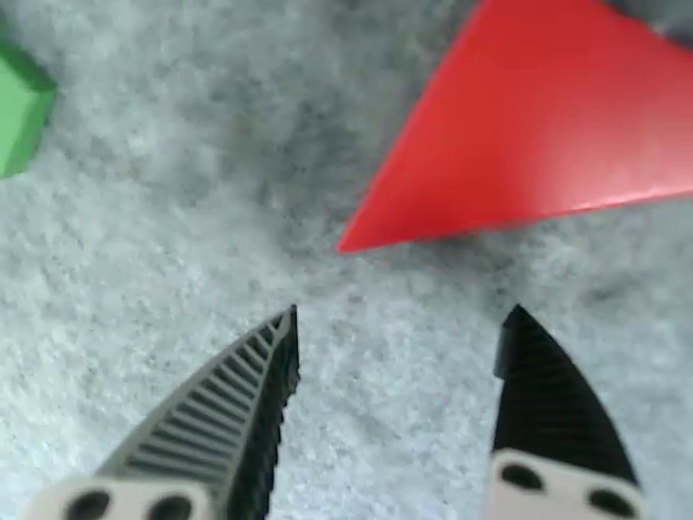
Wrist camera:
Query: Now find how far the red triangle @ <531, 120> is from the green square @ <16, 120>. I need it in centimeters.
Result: It's about 13.0 centimeters.
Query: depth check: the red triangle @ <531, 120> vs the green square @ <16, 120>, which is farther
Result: It's the green square.
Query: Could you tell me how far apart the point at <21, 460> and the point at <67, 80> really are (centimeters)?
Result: I'd say 21.8 centimeters.
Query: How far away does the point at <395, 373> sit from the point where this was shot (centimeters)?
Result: Close to 14.4 centimeters.
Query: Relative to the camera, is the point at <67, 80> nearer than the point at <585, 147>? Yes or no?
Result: no
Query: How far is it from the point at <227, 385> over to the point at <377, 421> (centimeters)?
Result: About 7.3 centimeters.
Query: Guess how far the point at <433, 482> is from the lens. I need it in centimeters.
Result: I'd say 16.1 centimeters.
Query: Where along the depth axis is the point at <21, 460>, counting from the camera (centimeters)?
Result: It's roughly 25.5 centimeters from the lens.
